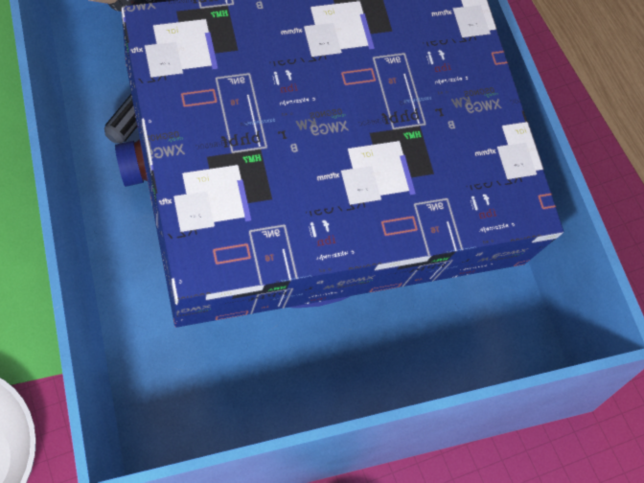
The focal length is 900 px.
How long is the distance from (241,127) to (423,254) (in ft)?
0.38

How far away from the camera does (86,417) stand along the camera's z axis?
1.542 feet

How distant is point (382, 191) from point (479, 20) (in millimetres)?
126

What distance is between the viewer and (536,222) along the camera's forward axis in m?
0.49

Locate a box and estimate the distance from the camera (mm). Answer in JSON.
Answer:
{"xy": [330, 149], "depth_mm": 483}

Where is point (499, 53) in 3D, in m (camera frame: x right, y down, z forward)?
(0.102, -0.108, 0.522)

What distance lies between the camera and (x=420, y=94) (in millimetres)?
504

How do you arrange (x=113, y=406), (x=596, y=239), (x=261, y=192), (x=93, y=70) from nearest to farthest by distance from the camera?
(x=261, y=192)
(x=596, y=239)
(x=113, y=406)
(x=93, y=70)

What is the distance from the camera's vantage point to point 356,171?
0.48 metres

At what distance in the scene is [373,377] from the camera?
58.2 cm

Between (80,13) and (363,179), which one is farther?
(80,13)

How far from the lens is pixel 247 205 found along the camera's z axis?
18.29 inches

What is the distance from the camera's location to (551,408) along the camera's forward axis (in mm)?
533

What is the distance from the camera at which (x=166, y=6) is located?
1.629ft

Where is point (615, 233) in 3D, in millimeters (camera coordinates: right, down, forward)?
(202, -6, 631)

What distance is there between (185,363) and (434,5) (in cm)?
27.2

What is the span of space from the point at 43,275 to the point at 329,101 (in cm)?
24.9

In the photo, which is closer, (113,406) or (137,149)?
(113,406)
